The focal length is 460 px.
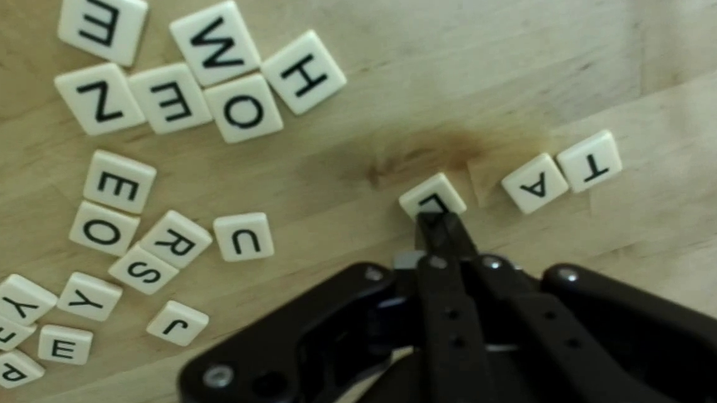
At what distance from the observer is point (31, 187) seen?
0.149 meters

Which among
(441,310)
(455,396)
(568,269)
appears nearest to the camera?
(455,396)

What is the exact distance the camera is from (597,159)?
16.3 centimetres

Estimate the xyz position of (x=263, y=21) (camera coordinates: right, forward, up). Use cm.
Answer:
(-2.6, 12.7, 5.0)

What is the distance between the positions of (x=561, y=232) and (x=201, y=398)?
0.504 ft

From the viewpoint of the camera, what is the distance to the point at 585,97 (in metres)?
0.152

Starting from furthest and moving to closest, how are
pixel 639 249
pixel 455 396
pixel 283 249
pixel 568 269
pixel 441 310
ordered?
pixel 639 249, pixel 283 249, pixel 568 269, pixel 441 310, pixel 455 396

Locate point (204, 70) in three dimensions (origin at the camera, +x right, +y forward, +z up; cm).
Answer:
(-4.3, 12.8, 3.7)

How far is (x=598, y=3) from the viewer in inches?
5.29

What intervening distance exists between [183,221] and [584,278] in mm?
126

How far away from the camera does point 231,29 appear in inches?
4.83

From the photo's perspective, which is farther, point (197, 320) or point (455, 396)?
point (197, 320)

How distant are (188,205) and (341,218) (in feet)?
0.178

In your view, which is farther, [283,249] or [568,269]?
[283,249]

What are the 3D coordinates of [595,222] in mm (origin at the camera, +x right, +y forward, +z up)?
(94, 185, -8)

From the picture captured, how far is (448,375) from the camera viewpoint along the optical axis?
0.077 metres

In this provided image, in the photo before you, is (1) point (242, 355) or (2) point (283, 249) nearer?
(1) point (242, 355)

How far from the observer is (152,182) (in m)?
0.149

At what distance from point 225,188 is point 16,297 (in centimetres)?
9.1

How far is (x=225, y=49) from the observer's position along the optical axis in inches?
4.94

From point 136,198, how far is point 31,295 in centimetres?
6.3

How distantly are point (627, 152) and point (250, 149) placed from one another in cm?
13.3

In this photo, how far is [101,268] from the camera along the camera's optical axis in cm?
17.2
